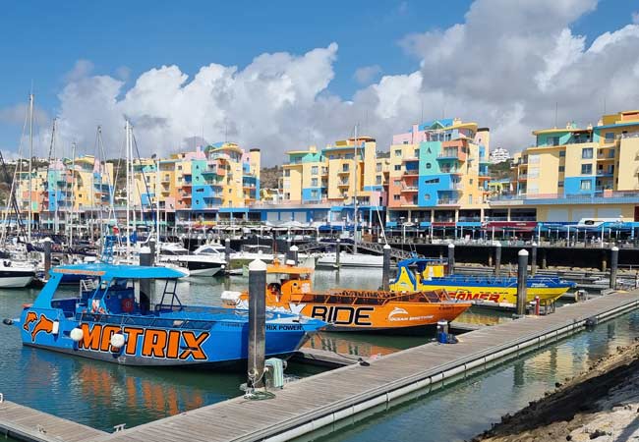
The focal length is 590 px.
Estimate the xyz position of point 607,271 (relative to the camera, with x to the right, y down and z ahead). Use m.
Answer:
(27.03, 4.76, 55.41)

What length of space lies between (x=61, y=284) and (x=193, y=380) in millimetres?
27300

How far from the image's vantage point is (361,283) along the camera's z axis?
48.9 meters

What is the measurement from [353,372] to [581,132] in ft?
223

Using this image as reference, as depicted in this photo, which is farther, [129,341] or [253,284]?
[129,341]

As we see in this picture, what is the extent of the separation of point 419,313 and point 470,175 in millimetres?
57994

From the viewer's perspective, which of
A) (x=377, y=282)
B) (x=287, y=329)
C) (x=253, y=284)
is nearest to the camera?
(x=253, y=284)

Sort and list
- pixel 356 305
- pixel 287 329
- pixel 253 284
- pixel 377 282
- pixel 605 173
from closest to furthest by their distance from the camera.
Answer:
pixel 253 284
pixel 287 329
pixel 356 305
pixel 377 282
pixel 605 173

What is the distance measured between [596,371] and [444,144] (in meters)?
62.5

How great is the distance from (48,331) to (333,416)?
38.9ft

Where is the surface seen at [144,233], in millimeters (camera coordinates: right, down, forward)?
(-23275, 1630, 78188)

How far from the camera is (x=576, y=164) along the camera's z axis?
72000 millimetres

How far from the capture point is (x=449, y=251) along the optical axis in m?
44.0

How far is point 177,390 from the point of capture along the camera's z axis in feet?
56.8

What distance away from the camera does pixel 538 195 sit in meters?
72.2

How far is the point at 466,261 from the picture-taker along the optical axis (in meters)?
65.4

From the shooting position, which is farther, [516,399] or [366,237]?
[366,237]

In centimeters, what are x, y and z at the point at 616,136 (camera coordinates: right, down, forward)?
(3512, -1004, 6962)

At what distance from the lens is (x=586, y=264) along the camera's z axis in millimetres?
58469

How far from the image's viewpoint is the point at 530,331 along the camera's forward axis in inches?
933

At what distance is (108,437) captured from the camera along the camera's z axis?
1152cm

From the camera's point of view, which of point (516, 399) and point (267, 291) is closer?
point (516, 399)

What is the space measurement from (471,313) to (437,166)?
47.7 metres
